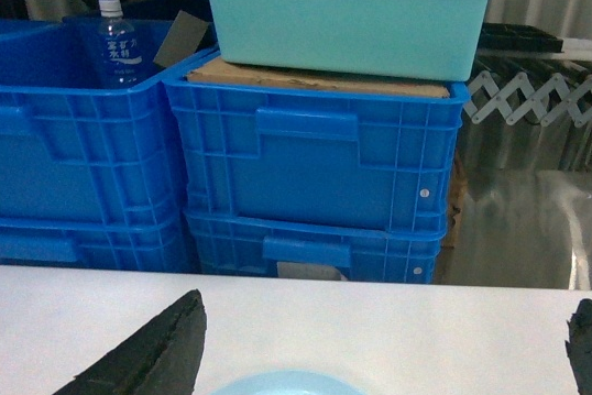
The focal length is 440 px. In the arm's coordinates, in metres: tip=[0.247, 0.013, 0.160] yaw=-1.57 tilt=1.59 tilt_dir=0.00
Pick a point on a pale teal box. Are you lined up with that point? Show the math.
Pale teal box: pixel (346, 20)
Going straight down, the gripper lands: below the picture
Gap right in the picture ~ -0.017 m
Gap up in the picture ~ 0.437 m
Picture right, in the arm's axes = (cos(yaw), sin(yaw)) = (cos(-1.57), sin(-1.57)) = (0.001, -1.000)
Picture up, in the arm's axes = (-sin(yaw), cos(yaw)) = (1.000, 0.001)
Move = gap right * picture right + gap up * picture up = -0.017 * (0.001, -1.000) + 0.437 * (1.000, 0.001) = (0.437, 0.017) m
New position = tip + move = (0.247, 0.013) + (0.437, 0.017) = (0.684, 0.030) m
Length of the move = sqrt(0.437**2 + 0.017**2) = 0.437 m
Lined up (within 0.02 m)? 0.437 >= 0.02, so no
